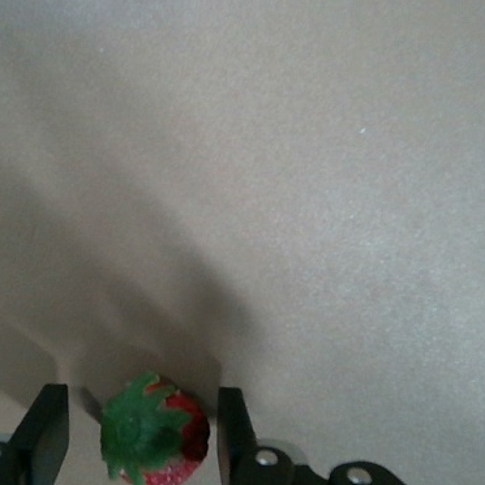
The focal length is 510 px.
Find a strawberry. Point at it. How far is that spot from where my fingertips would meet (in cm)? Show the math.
Where the fingertips would meet: at (141, 432), depth: about 16.4 cm
Strawberry: at (154, 434), depth: about 14.3 cm
Forward = object depth - fingertip depth = 14.3 - 16.4 = -2.1 cm
Right of the fingertips: about 0.5 cm
Down from the fingertips: about -0.7 cm
Distance = sqrt(forward^2 + right^2 + down^2) = sqrt((-2.1)^2 + 0.5^2 + (-0.7)^2) = 2.3 cm
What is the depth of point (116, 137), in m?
0.14
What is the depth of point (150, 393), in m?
0.15
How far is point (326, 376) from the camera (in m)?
0.16
